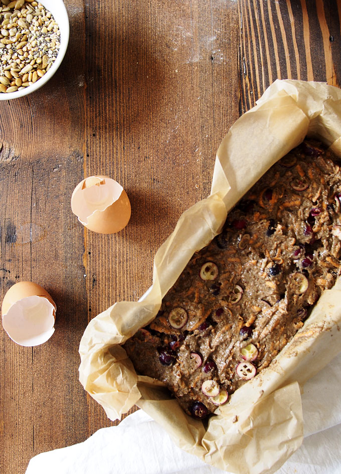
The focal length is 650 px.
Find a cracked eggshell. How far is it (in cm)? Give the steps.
Position in the image: (101, 204)
Edge pixels: (77, 184), (125, 225)
Apparent size = √((125 − 77)² + (225 − 184)²) = 63 px
Actual size ≈ 4.6 cm
Distance = focal length × actual size ÷ apparent size = 650 × 4.6 ÷ 63 = 47.5 cm
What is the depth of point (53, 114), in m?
0.50
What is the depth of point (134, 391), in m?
0.41
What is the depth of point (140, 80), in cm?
49.8
